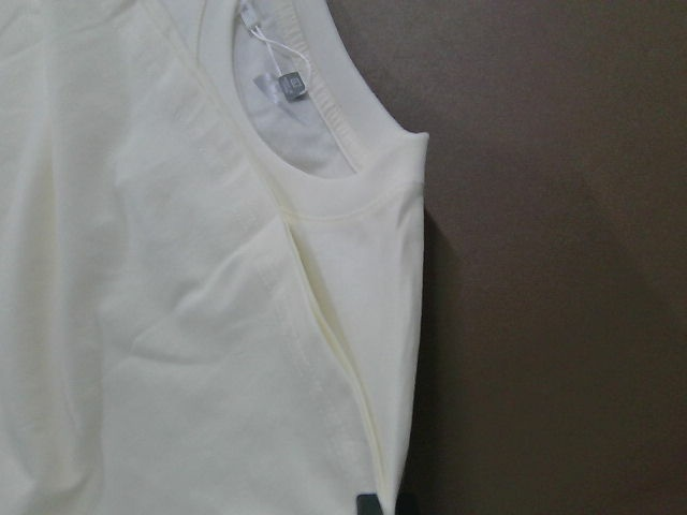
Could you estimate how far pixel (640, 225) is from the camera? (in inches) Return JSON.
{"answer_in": 8.9}
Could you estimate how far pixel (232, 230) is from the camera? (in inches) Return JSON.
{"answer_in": 9.8}
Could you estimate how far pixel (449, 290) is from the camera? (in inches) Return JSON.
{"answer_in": 9.5}
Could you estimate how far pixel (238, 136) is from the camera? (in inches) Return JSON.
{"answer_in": 10.4}
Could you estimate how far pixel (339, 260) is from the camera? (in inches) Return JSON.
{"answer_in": 8.9}
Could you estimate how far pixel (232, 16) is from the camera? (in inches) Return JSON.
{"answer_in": 10.8}
